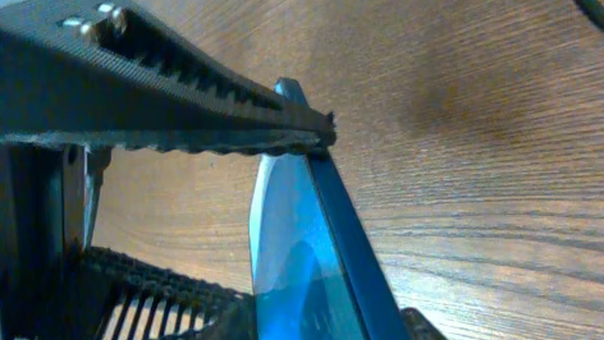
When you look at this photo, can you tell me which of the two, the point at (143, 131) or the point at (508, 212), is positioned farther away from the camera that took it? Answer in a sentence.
Between the point at (143, 131) and the point at (508, 212), the object deeper in the scene is the point at (508, 212).
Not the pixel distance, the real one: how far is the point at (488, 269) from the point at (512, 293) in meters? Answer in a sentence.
The real-world distance between the point at (488, 269) and the point at (512, 293) is approximately 0.013 m.
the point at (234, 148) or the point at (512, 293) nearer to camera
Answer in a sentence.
From the camera's viewpoint, the closer of the point at (234, 148) and the point at (512, 293) is the point at (234, 148).
